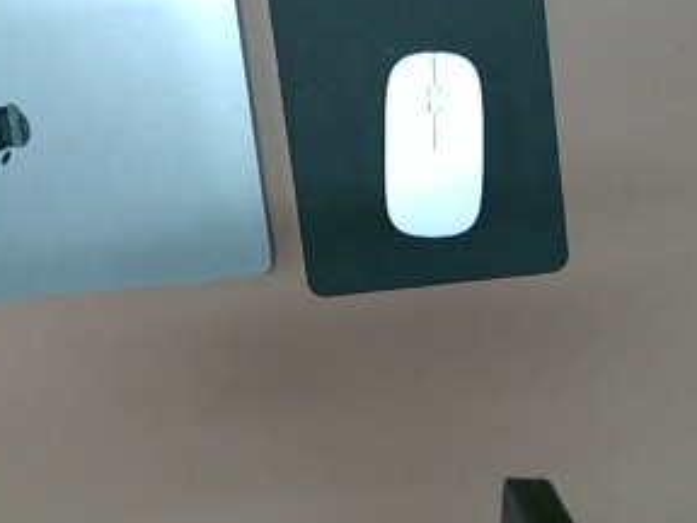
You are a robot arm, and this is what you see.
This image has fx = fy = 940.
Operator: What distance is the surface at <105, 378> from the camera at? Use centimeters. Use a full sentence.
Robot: From where the picture was taken, the surface at <105, 378> is about 62.5 cm away.
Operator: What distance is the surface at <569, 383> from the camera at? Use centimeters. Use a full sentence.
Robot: From where the picture was taken, the surface at <569, 383> is about 62.1 cm away.
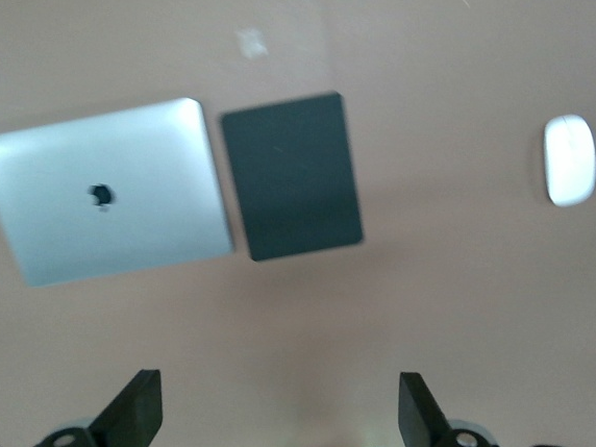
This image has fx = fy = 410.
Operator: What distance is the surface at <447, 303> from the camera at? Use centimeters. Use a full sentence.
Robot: From where the picture was taken, the surface at <447, 303> is about 59.3 cm away.
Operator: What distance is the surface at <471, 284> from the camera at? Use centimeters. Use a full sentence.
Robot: From where the picture was taken, the surface at <471, 284> is about 58.4 cm away.
